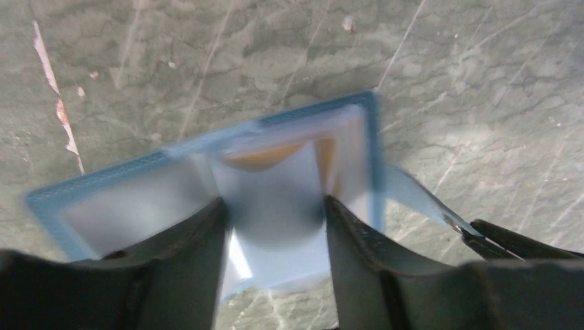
Tell me if the point at column 146, row 133 is nearer to the camera than 30 centimeters. (Y/N) Answer: Y.
Tell me if the point at column 56, row 219 is nearer to the camera than 20 centimeters. (Y/N) Answer: Y.
Tell me if the point at column 174, row 18 is nearer to the camera than 8 centimeters. (Y/N) Answer: N.
Tell me if the point at column 158, row 193 is nearer to the camera than 31 centimeters. (Y/N) Answer: Y.
